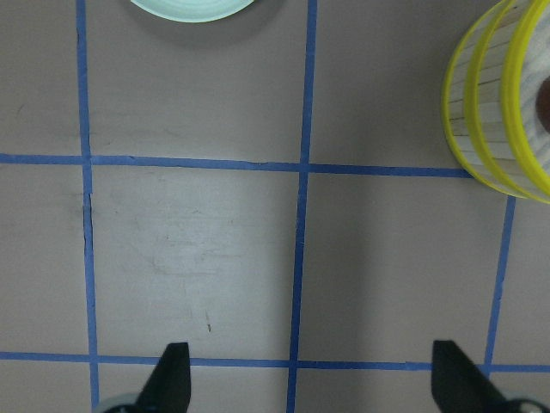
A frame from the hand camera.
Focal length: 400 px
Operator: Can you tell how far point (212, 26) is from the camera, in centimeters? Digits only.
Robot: 41.9
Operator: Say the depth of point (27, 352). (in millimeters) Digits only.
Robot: 475
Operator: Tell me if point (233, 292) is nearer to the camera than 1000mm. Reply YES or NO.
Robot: YES
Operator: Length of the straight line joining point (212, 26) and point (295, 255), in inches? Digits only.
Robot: 10.5
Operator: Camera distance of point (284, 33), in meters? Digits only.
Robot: 0.422
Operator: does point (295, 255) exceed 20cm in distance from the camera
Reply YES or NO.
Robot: YES
